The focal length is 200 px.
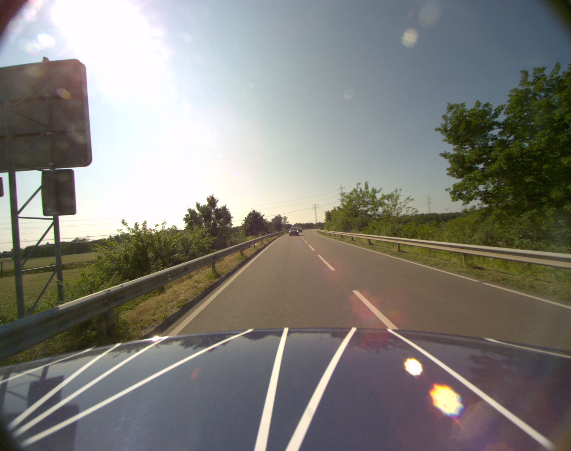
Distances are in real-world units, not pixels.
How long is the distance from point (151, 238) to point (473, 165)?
51.2 feet

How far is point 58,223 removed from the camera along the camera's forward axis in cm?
324

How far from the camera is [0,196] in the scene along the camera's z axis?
105 inches

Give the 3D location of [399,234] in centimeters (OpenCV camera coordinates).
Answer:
(852, 53, 1519)

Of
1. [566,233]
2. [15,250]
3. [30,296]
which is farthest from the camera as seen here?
[30,296]

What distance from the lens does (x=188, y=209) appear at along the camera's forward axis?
2221 centimetres

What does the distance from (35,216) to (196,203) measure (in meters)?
19.8

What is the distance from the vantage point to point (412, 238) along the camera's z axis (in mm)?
14327

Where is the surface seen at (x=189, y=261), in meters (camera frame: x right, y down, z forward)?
(-6.40, 2.26, 13.26)

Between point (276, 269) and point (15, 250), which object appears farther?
point (276, 269)

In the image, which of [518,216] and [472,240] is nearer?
[518,216]

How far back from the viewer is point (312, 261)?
31.4 ft

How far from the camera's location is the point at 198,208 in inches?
863

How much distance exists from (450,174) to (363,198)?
17616 mm

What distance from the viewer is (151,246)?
34.1 ft

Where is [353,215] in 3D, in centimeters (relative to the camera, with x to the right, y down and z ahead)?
(1002, -187, 2996)

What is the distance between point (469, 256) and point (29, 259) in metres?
9.94

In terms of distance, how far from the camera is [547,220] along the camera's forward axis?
687 cm

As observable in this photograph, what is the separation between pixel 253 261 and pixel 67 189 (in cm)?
739

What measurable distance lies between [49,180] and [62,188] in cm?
21

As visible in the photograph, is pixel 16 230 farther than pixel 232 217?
No

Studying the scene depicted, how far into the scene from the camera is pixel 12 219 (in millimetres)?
2739

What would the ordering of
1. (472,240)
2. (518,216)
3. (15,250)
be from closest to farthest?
1. (15,250)
2. (518,216)
3. (472,240)
